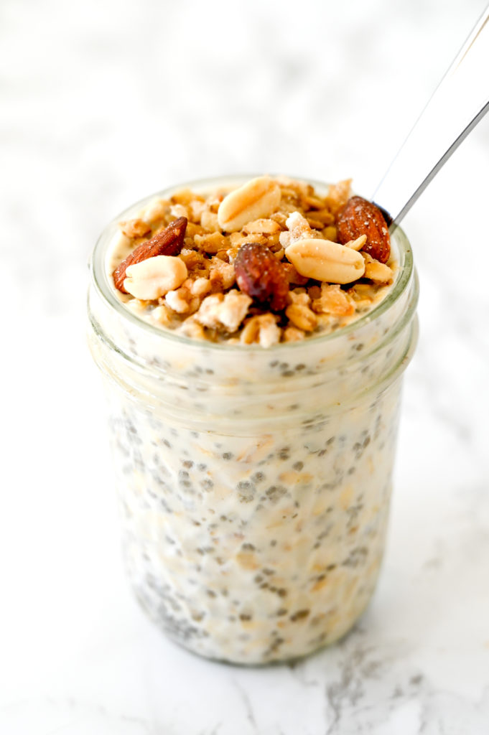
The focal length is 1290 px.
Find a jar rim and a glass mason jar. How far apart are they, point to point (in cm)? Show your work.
Jar rim: pixel (225, 345), depth ≈ 25.0 cm
Glass mason jar: pixel (253, 467), depth ≈ 26.6 cm
Gap in the image plane ≈ 2.5 cm
Depth gap = 26.6 − 25.0 = 1.6 cm
Straight-line distance = √(gap in the image plane² + depth gap²) = √(2.5² + 1.6²) = 3.0 cm
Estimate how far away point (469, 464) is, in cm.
35.8
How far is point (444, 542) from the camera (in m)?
0.339
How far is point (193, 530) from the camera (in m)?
0.281
